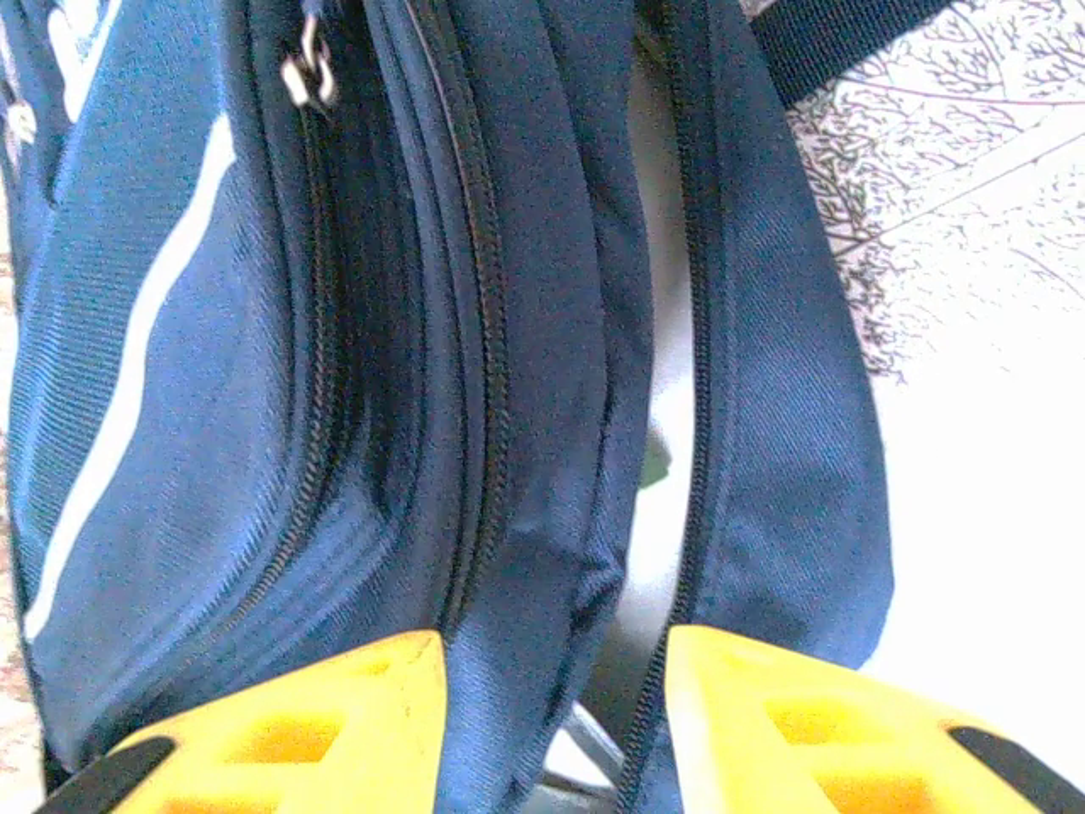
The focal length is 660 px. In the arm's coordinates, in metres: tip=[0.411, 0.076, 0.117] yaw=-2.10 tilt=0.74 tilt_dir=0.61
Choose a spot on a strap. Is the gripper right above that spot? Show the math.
Strap: at (811, 41)
Going straight down, the gripper lands at: (765, 519)
Error right in the image ≈ 0.000 m
Error up in the image ≈ 0.109 m
Image right, in the arm's axes = (cos(yaw), sin(yaw)) = (cos(-2.10), sin(-2.10)) = (-0.505, -0.863)
Image up, in the arm's axes = (-sin(yaw), cos(yaw)) = (0.863, -0.505)
Move = error right · image right + error up · image up = 0.000 · (-0.505, -0.863) + 0.109 · (0.863, -0.505) = (0.094, -0.055) m
Target = tip + move = (0.411, 0.076) + (0.094, -0.055) = (0.505, 0.021) m
Length of the move = √(0.094² + (-0.055)²) = 0.109 m
Lined up (within 0.02 m)? 0.109 ≥ 0.02, so no
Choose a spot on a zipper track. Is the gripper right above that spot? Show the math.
Zipper track: at (702, 416)
Going straight down, the gripper lands at: (765, 519)
Error right in the image ≈ -0.014 m
Error up in the image ≈ 0.023 m
Image right, in the arm's axes = (cos(yaw), sin(yaw)) = (cos(-2.10), sin(-2.10)) = (-0.505, -0.863)
Image up, in the arm's axes = (-sin(yaw), cos(yaw)) = (0.863, -0.505)
Move = error right · image right + error up · image up = -0.014 · (-0.505, -0.863) + 0.023 · (0.863, -0.505) = (0.027, 0.000) m
Target = tip + move = (0.411, 0.076) + (0.027, 0.000) = (0.438, 0.076) m
Length of the move = √(0.027² + 0.000²) = 0.027 m
Lined up (within 0.02 m)? 0.027 ≥ 0.02, so no
